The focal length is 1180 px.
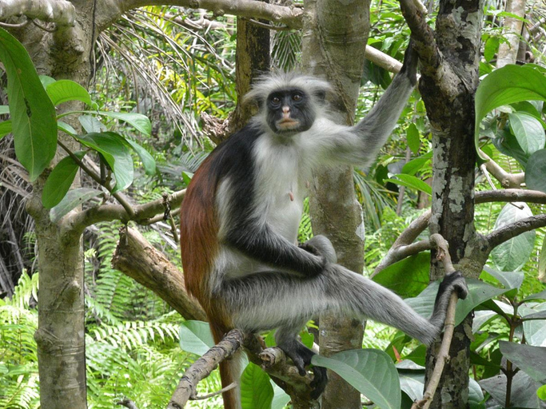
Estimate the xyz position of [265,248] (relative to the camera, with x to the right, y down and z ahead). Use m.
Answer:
(-0.04, 0.20, 5.42)

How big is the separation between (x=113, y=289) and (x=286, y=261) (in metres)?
7.59

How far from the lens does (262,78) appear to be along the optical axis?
6891mm

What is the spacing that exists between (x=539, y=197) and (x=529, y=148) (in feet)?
1.39

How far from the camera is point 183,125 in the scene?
11689 millimetres

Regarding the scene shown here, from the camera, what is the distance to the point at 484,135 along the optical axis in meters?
4.99

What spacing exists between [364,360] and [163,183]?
38.7 ft

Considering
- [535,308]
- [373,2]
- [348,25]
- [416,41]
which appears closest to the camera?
[416,41]

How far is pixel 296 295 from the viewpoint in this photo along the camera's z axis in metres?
5.39

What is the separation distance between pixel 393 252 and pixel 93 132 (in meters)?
1.66

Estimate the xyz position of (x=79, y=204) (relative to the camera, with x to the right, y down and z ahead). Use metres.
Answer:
(-0.84, 0.00, 5.12)

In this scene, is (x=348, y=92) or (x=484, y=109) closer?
(x=484, y=109)

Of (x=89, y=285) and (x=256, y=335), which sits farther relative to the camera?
(x=89, y=285)

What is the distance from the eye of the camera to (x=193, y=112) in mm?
13588

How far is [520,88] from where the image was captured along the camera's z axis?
364cm

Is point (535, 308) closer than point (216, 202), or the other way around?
point (535, 308)

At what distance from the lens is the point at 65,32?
5338 mm

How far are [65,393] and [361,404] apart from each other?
4.89ft

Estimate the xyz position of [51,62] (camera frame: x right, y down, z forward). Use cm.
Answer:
(-104, -67, 557)

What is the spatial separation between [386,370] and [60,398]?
290 cm

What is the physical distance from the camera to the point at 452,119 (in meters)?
3.65

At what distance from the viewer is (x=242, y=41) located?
7.72 m

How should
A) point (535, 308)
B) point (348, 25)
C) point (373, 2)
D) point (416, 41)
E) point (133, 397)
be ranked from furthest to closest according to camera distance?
point (373, 2) > point (133, 397) > point (348, 25) > point (535, 308) > point (416, 41)
